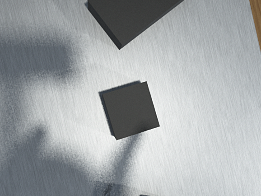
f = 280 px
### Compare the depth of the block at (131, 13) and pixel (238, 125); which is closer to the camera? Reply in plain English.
Depth-wise, of the block at (131, 13) and pixel (238, 125), the nearer is the block at (131, 13).

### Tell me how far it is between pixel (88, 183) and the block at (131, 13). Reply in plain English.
Pixel (88, 183) and the block at (131, 13) are 186 mm apart.

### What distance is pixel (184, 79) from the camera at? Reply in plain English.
The depth of pixel (184, 79) is 323 mm.

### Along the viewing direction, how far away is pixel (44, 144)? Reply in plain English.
Along the camera's viewing axis, pixel (44, 144) is 301 mm out.

